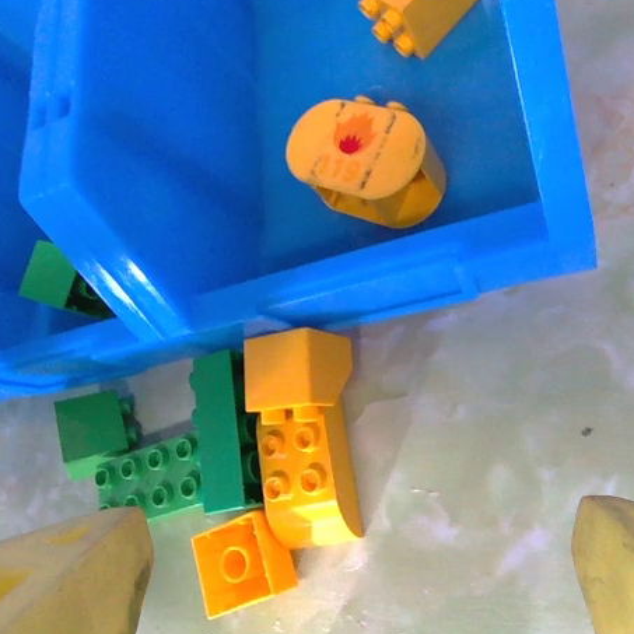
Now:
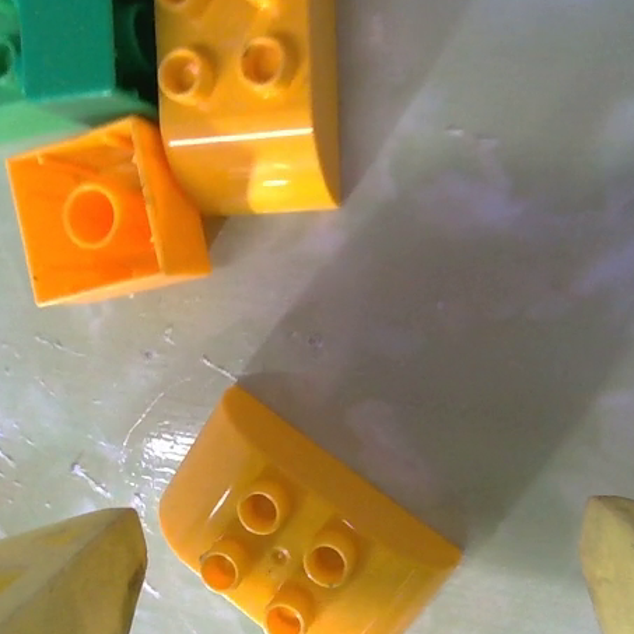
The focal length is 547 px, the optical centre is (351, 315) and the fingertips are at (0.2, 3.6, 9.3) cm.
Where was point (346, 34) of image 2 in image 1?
[353, 444]
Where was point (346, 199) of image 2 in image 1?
[365, 532]
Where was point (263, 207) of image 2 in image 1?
[321, 543]
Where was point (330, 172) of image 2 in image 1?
[353, 522]
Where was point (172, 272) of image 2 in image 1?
[277, 592]
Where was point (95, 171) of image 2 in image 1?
[235, 539]
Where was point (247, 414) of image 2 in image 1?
out of view
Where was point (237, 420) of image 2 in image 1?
out of view
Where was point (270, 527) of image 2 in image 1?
out of view
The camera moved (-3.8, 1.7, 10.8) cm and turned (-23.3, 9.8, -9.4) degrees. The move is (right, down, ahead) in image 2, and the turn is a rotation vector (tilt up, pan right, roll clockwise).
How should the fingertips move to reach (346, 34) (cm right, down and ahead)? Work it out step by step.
Same point in image 1: (353, 444)
Lens distortion: small
Corrected for the turn = (353, 444) rotated by (23.3, -9.8, 9.4) degrees = (255, 210)
Disparity in y = 210 - 34 = 176 px
Pixels from centre = 210 - 315 = -105 px
Depth = (focal length × move down - pixels from centre × move ahead) / disparity = (547 × 1.7 - (-105) × 10.8) / 176 = (929.9 - (-1134)) / 176 = 2063.9 / 176 = 11.7 cm
Right of the camera = (x - centre x) × depth / focal length = (346 - 351) × 11.7 / 547 = -0.1 cm
Down from the camera = (y - centre y) × depth / focal length = (34 - 315) × 11.7 / 547 = -6.0 cm
From the fingertips = (right, down, depth) - fingertips = (-0.1, -6.0, 11.7) - (0.2, 3.6, 9.3) = (-0.3, -9.6, 2.4) cm
Is that point where the fingertips would close? no
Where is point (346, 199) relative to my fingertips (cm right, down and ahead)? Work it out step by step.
Same point in image 1: (365, 532)
Lens distortion: small
Corrected for the turn = (365, 532) rotated by (23.3, -9.8, 9.4) degrees = (256, 293)
Disparity in y = 293 - 199 = 94 px
Pixels from centre = 293 - 315 = -22 px
Depth = (focal length × move down - pixels from centre × move ahead) / disparity = (547 × 1.7 - (-22) × 10.8) / 94 = (929.9 - (-237.6)) / 94 = 1167.5 / 94 = 12.4 cm
Right of the camera = (x - centre x) × depth / focal length = (346 - 351) × 12.4 / 547 = -0.1 cm
Down from the camera = (y - centre y) × depth / focal length = (199 - 315) × 12.4 / 547 = -2.6 cm
From the fingertips = (right, down, depth) - fingertips = (-0.1, -2.6, 12.4) - (0.2, 3.6, 9.3) = (-0.3, -6.2, 3.1) cm
Is that point where the fingertips would close? no
